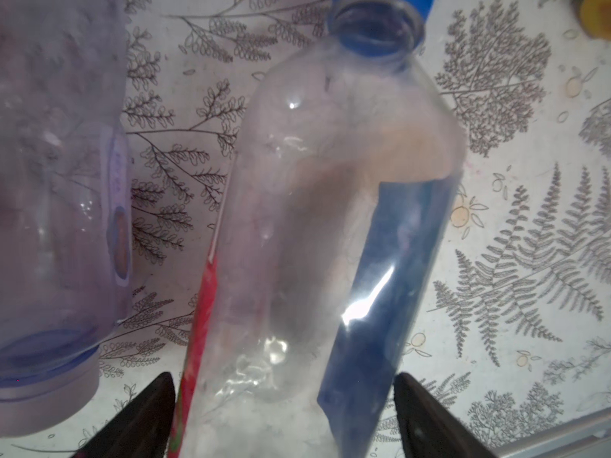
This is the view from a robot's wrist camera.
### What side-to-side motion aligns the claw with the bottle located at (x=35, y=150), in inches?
4 in left

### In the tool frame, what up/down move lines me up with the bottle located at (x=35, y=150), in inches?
3 in up

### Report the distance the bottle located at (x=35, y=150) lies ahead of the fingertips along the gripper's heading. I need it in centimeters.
roughly 5 cm

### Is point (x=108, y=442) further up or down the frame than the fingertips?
down

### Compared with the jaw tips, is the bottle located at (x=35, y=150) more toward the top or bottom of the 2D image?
top

